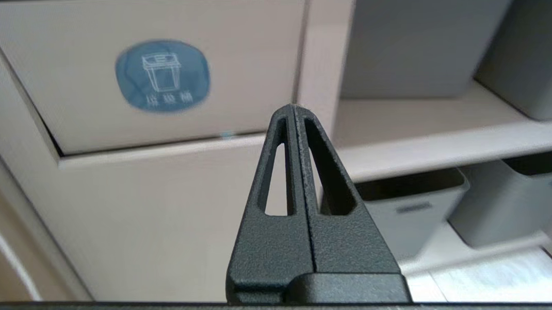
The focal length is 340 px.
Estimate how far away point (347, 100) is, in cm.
74.0
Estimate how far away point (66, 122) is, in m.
0.383
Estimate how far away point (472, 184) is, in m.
0.843
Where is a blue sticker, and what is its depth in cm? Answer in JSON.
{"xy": [162, 68], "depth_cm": 36.7}
